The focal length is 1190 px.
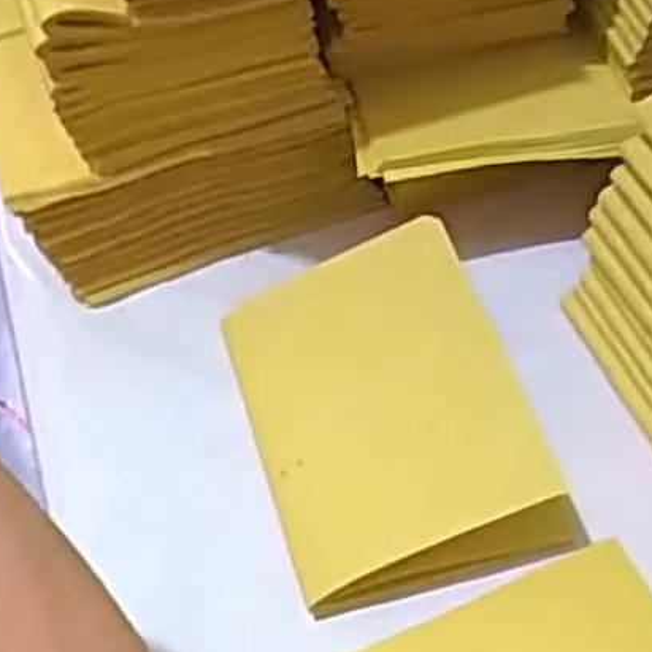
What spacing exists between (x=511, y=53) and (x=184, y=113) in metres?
0.168

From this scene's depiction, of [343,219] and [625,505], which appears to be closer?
[625,505]

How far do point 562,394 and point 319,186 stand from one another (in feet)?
0.530

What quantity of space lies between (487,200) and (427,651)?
260 mm

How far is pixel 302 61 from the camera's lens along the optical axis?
0.555 meters

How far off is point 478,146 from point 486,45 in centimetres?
7.5

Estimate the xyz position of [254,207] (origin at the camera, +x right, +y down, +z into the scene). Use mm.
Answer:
(-35, -59, 608)

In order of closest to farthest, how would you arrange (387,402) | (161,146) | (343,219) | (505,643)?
(505,643) < (387,402) < (161,146) < (343,219)

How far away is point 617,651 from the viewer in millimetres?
455

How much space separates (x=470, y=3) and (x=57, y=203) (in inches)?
8.44

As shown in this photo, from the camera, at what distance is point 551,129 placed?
566 mm

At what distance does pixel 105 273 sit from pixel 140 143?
0.240ft

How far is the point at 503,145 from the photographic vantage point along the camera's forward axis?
0.560 meters

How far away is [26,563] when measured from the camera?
311 mm

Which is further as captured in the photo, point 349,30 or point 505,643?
point 349,30

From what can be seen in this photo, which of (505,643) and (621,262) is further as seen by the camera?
(621,262)

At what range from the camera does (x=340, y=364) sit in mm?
524

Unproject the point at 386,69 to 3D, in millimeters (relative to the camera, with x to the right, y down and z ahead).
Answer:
(31, -130, 618)

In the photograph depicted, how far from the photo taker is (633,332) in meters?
0.539

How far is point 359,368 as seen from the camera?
52.0cm

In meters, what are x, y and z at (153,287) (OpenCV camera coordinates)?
(-0.087, -0.019, 0.615)

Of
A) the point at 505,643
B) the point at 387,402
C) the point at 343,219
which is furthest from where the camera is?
the point at 343,219

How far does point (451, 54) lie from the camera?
0.608 metres
